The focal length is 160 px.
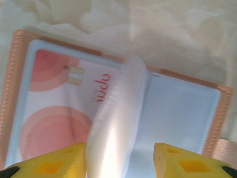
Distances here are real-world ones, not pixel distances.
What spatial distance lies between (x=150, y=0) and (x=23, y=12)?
8.9 cm

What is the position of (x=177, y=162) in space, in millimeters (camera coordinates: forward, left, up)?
(66, -25, -32)

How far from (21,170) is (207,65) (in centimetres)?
12.9

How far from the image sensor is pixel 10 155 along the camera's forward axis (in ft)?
0.352

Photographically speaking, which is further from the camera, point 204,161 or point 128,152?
point 128,152

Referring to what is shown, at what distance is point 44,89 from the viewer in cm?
10.3

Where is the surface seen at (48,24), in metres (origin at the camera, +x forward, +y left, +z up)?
(0.110, 0.049, 0.045)

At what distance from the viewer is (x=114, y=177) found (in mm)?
100

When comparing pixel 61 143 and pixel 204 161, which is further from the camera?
pixel 61 143

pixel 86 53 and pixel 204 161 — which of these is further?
pixel 86 53

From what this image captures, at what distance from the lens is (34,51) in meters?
0.101

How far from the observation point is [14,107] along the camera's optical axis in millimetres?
105

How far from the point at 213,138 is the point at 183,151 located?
0.059 m

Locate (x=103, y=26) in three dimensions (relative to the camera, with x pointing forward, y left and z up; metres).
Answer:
(0.112, 0.010, 0.044)

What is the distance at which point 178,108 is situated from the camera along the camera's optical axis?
0.366 feet

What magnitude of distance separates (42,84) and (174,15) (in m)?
0.104

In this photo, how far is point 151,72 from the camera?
11.1 centimetres

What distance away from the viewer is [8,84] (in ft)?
0.363

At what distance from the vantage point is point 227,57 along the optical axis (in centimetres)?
11.8

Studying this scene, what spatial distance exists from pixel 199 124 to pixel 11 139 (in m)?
0.134
